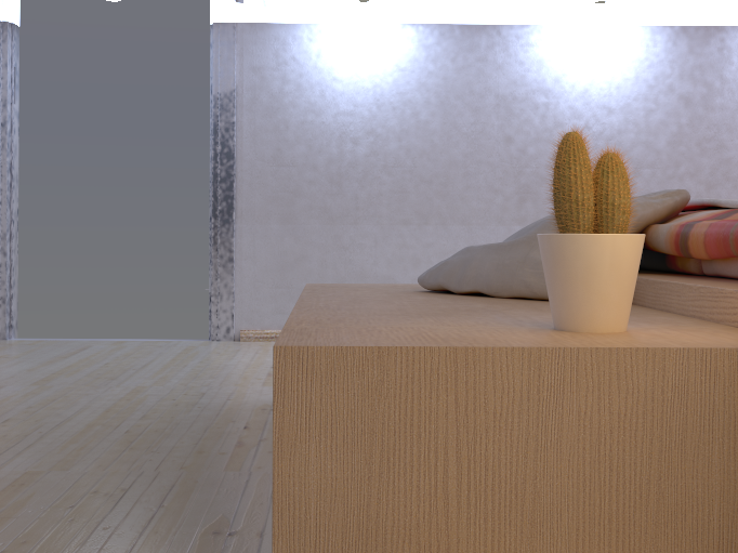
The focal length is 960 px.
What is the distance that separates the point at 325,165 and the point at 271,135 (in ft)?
0.83

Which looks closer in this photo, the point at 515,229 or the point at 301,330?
the point at 301,330

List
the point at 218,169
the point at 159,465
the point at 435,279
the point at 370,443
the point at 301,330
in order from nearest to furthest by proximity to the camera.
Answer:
the point at 370,443 → the point at 301,330 → the point at 159,465 → the point at 435,279 → the point at 218,169

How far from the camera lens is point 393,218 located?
12.9 feet

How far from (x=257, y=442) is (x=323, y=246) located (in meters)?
1.97

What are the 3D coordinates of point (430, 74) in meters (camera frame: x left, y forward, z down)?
(-0.25, 3.93, -0.83)

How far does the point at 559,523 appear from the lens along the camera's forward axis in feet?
3.70

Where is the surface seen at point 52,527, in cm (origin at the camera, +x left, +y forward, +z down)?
(47, 142, 37)

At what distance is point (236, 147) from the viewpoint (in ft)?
12.8

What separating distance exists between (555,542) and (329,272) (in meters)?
2.86

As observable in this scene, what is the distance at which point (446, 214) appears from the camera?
3954mm

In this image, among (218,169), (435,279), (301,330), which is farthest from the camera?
(218,169)

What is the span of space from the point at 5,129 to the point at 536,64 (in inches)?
86.4

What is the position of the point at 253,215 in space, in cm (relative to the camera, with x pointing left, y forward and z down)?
(47, 392, -25)

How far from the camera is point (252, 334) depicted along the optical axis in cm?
392

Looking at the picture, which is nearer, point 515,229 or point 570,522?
point 570,522

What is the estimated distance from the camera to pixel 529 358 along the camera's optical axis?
1.12m

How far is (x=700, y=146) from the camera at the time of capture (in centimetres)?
398

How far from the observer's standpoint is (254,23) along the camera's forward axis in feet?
12.8

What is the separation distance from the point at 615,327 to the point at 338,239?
2696 mm

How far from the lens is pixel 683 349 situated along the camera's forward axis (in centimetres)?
112

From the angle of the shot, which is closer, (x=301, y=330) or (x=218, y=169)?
(x=301, y=330)

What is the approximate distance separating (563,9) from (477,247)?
215 cm
